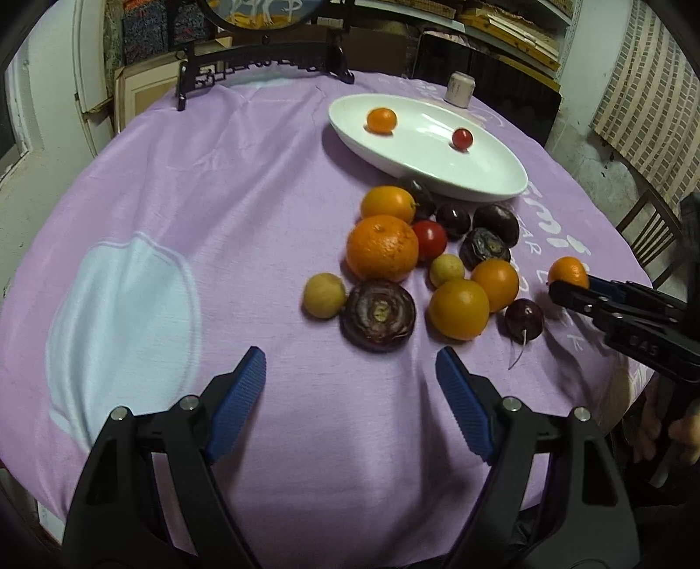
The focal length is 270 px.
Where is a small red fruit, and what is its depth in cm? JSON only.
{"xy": [431, 236], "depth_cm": 17.4}
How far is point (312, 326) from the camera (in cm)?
14.6
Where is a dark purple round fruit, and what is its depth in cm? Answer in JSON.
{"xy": [377, 317], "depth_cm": 13.9}
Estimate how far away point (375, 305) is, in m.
0.141
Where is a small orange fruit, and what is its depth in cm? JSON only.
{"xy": [383, 244], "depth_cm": 15.2}
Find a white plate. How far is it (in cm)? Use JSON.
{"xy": [487, 172], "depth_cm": 29.4}
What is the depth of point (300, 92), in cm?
41.0
